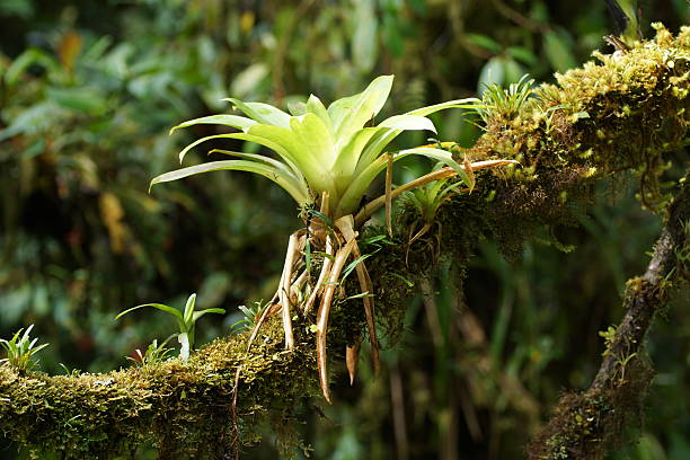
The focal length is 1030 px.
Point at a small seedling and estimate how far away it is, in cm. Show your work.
Location: (182, 321)
Edges: (123, 311), (223, 312)
Size in pixels = sqrt((223 - 123)^2 + (312 - 311)^2) = 100 px
Actual size: about 11.2 cm
Depth = focal length * actual size / size in pixels = 1030 * 11.2 / 100 = 115.4 cm
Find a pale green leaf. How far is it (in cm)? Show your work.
Location: (240, 167)
Edges: (155, 177), (303, 188)
Size in pixels = sqrt((303 - 155)^2 + (188 - 177)^2) = 148 px
Actual size: about 17.5 cm
Depth = focal length * actual size / size in pixels = 1030 * 17.5 / 148 = 121.8 cm
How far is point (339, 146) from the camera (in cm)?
114.6
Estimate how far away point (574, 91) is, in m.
1.181
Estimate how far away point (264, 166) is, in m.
1.178
